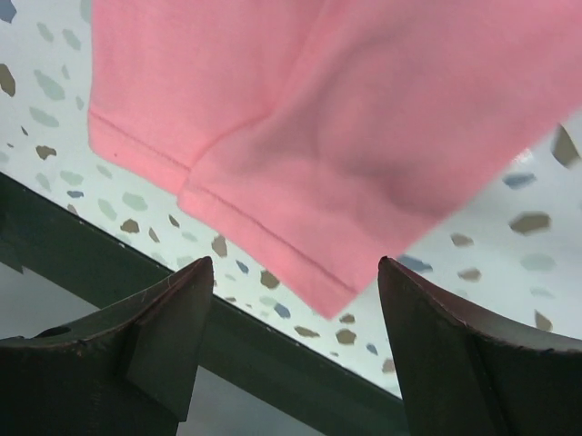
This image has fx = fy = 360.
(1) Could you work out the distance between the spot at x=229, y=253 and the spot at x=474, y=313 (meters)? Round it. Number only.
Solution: 0.18
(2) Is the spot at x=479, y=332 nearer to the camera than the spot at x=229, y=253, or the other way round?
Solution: spot at x=479, y=332
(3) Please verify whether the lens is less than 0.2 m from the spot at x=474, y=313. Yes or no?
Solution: yes
